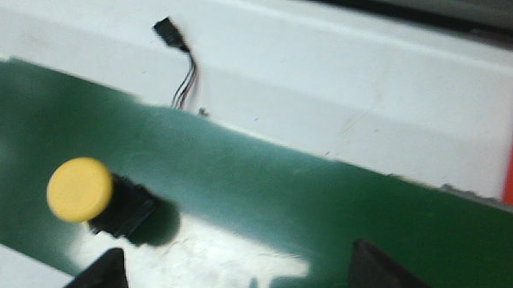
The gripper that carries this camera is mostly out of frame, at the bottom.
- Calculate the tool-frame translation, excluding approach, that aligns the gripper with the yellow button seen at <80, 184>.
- Go 90 millimetres left and 24 millimetres down.
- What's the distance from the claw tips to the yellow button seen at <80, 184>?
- My estimate: 152 millimetres.
